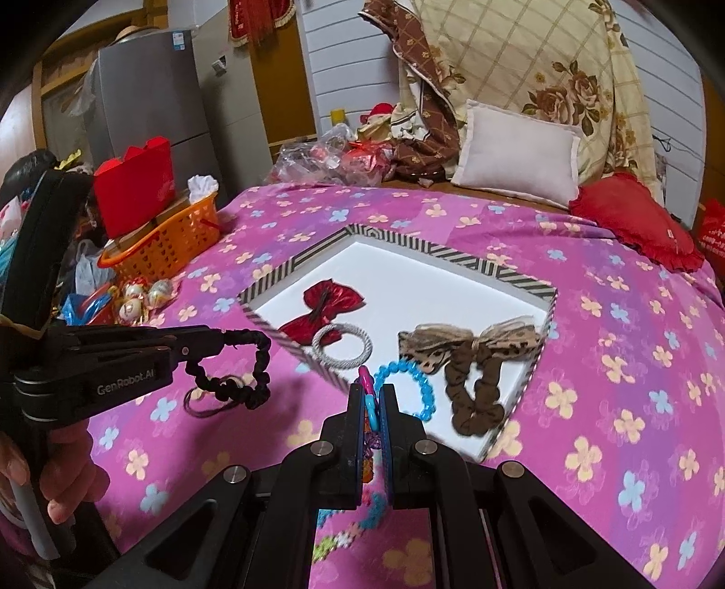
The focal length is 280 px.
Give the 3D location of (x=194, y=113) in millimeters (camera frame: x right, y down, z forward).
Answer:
(-859, -1055, 913)

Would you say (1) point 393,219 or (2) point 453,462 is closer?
(2) point 453,462

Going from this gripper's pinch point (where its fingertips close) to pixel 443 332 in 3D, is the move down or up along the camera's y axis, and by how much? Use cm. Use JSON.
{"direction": "up", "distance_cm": 2.7}

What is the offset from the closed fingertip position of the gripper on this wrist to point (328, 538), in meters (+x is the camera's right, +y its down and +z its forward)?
(-0.027, 0.119, 0.027)

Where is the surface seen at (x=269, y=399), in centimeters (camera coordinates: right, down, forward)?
(-9.5, 7.6, 25.9)

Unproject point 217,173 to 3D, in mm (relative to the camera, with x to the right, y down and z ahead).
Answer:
(-778, -789, 1178)

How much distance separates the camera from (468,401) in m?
0.210

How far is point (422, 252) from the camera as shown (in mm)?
380

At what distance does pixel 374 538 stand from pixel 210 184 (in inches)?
27.74

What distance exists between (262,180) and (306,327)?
59.91 inches

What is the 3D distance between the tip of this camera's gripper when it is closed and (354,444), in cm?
5.0

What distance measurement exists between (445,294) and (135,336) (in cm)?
32.4

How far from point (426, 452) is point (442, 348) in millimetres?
194

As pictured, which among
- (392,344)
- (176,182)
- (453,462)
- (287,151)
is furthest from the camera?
(176,182)

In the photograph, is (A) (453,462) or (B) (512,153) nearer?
(A) (453,462)

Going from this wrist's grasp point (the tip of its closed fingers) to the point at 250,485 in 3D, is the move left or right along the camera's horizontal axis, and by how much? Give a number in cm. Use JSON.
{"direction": "left", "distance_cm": 3.1}

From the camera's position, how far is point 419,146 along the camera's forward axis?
2.473ft

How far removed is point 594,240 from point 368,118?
0.934 meters

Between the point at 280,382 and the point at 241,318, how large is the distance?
136 mm

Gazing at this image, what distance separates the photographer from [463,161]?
746mm

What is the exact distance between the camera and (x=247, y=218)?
64.6 cm

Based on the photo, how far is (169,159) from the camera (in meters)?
0.429

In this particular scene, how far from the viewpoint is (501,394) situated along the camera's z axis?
22.8 centimetres

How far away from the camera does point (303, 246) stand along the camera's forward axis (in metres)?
0.488

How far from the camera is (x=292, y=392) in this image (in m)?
0.263

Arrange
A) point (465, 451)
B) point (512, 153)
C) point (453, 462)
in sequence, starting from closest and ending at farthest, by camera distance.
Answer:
point (453, 462) → point (465, 451) → point (512, 153)
